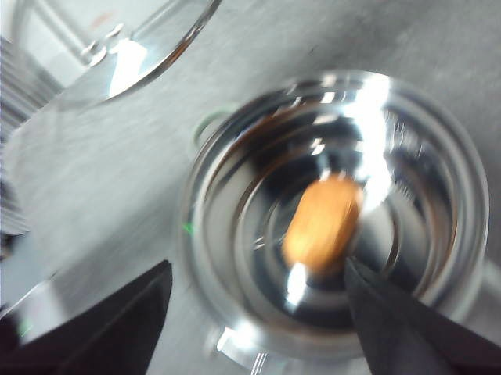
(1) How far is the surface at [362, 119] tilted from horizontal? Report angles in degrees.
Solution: Around 77 deg
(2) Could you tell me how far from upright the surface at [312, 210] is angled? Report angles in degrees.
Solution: Around 83 deg
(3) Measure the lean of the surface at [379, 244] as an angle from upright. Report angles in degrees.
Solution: Around 82 deg
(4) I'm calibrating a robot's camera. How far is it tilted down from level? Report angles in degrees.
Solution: Around 58 deg
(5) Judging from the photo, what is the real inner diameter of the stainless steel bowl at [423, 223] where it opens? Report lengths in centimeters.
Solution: Around 21.6 cm
